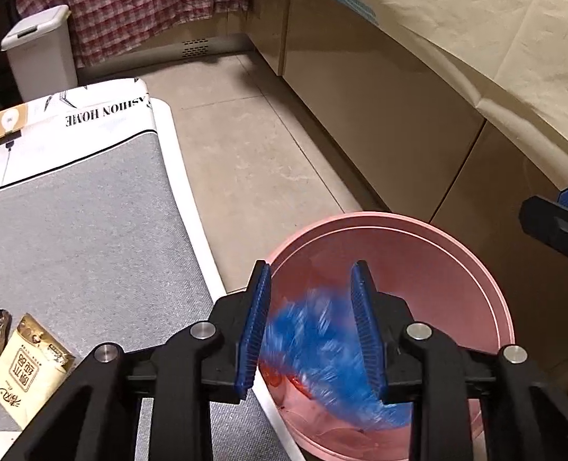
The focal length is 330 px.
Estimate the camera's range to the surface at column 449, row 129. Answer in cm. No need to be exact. 37 cm
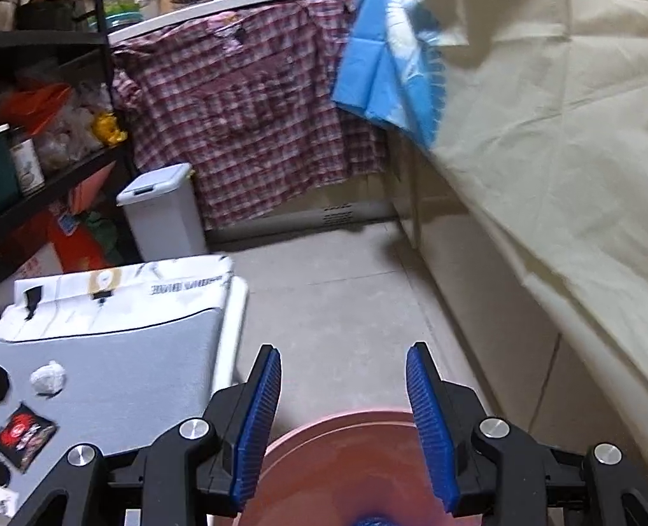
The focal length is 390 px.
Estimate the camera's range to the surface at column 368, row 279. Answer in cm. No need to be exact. 106 cm
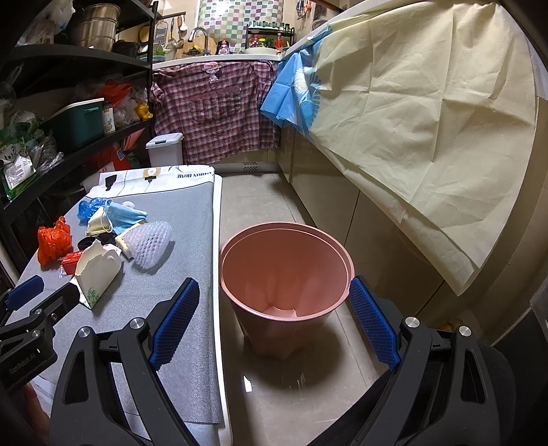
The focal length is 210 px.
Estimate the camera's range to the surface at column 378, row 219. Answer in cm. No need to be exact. 41 cm
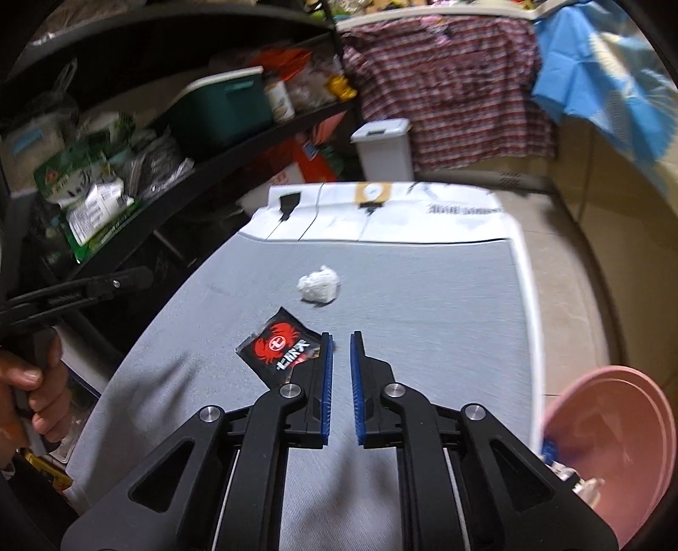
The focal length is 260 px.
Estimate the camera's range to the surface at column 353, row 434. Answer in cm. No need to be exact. 17 cm
